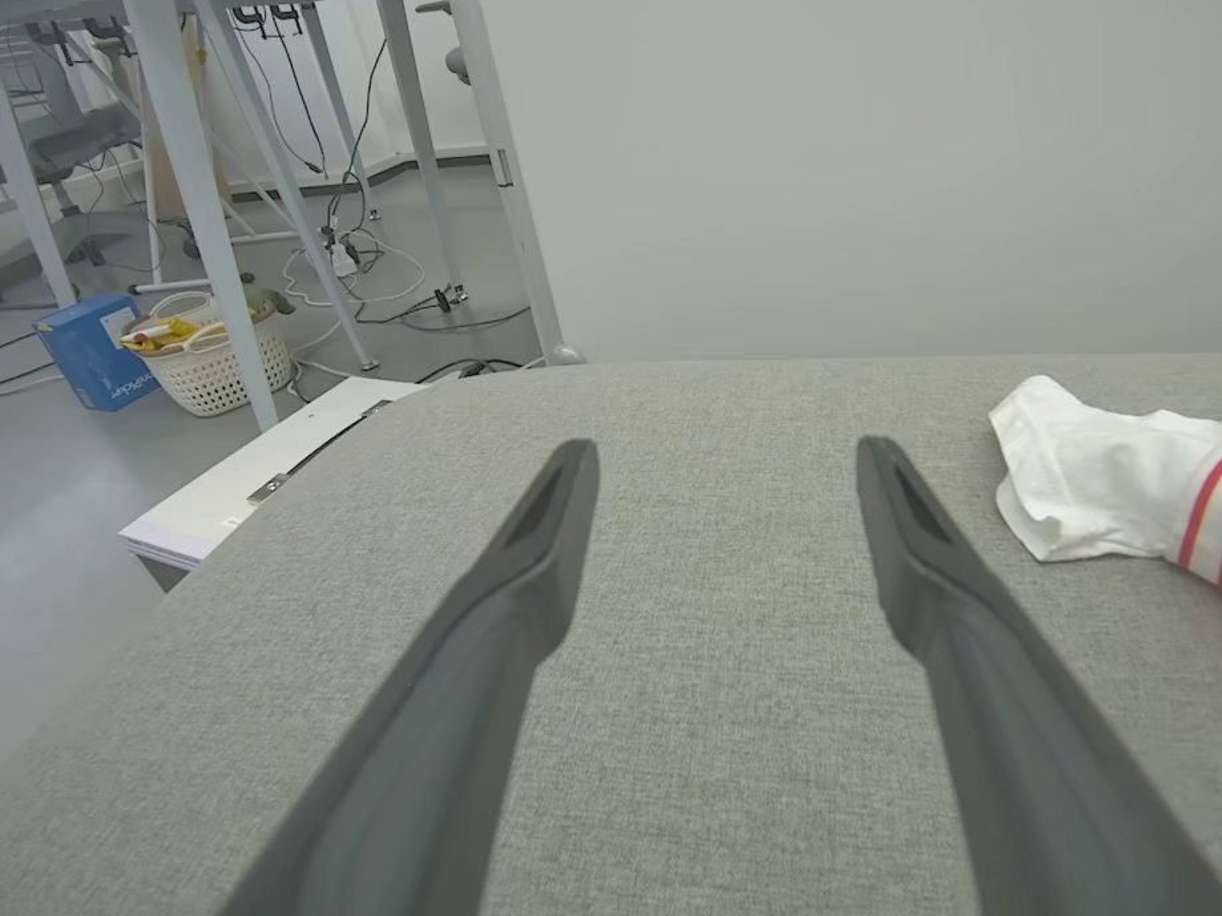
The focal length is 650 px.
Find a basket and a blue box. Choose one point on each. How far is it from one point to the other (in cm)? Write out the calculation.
Basket: pixel (197, 372), depth ~ 116.5 cm
Blue box: pixel (108, 375), depth ~ 127.5 cm
Offset across the image ~ 28.1 cm
Depth offset = 127.5 - 116.5 = 11.0 cm
Total distance = sqrt(offset across the image**2 + depth offset**2) = sqrt(28.1**2 + 11.0**2) = 30.2 cm
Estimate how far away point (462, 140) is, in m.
2.780
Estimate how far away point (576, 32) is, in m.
0.542
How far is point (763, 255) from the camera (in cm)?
61.9
